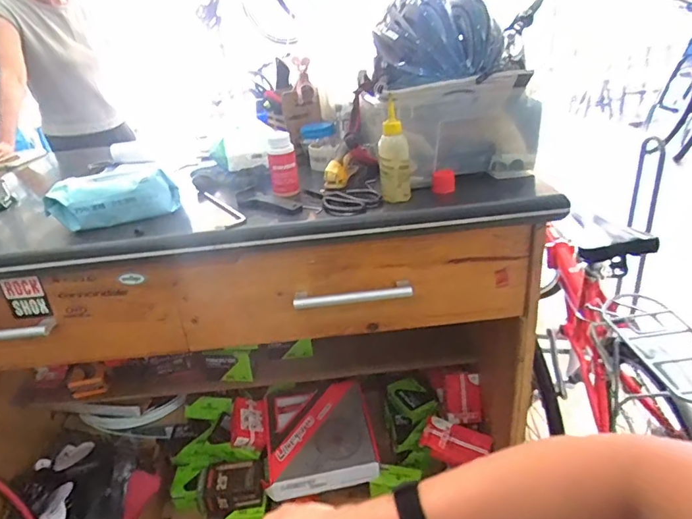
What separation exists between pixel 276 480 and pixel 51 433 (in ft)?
2.185

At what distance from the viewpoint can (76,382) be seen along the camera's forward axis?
1.110 metres

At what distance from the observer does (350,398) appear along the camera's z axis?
1246mm

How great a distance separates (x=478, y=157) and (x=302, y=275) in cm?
34.1

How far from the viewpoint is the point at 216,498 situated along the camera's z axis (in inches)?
40.92

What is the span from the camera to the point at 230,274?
71.8 cm

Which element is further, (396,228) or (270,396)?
(270,396)

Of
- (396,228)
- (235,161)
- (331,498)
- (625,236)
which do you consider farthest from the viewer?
(331,498)

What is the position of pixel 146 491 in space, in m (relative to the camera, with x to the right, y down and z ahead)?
(-0.437, 0.506, 1.017)

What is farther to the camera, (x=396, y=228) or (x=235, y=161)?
(x=235, y=161)

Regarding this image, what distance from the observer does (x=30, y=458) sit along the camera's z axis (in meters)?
1.120

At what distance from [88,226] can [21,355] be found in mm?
265

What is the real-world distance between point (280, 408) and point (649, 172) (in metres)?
1.365

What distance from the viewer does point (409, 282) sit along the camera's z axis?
75.5 centimetres

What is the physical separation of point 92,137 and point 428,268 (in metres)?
1.571

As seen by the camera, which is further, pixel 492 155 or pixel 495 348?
pixel 495 348

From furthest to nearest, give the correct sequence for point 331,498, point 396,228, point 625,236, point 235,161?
1. point 331,498
2. point 625,236
3. point 235,161
4. point 396,228

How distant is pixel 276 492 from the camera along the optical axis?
1.040 m

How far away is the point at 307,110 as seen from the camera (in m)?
1.028

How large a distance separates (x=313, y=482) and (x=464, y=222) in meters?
0.703

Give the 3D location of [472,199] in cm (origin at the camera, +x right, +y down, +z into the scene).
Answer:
(21.5, -10.1, 80.2)

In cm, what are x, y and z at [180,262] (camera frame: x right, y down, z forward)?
(-25.1, 0.5, 70.5)

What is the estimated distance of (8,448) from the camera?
108.4 cm
